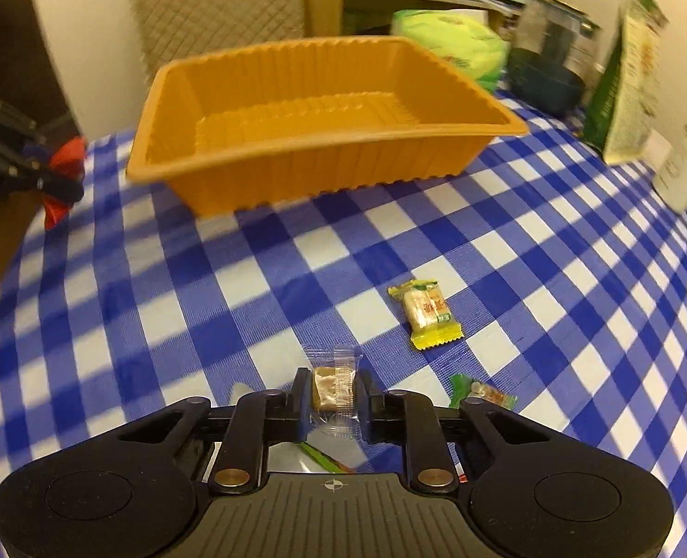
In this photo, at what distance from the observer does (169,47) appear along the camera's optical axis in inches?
24.50

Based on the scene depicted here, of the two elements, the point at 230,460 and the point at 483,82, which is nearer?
the point at 230,460

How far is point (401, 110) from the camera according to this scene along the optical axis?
12.89 inches

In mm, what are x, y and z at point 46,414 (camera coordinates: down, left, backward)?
(78, 176, -138)

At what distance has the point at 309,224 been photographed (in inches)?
8.96

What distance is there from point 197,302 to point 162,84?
0.20 metres

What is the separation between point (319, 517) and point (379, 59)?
39.4cm

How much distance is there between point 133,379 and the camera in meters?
0.16

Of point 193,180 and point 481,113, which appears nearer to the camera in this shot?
point 193,180

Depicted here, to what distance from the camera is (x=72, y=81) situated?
69.3 centimetres

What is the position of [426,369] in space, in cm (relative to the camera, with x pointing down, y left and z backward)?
(4.7, -4.4, -17.6)

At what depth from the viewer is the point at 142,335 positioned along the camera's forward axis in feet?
0.57

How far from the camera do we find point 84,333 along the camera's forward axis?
170 mm

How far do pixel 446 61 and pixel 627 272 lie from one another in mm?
253

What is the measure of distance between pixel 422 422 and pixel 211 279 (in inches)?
6.30

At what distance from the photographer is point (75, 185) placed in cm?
18.7

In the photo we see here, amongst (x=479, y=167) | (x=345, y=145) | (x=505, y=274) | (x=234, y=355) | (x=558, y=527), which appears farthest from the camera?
(x=479, y=167)
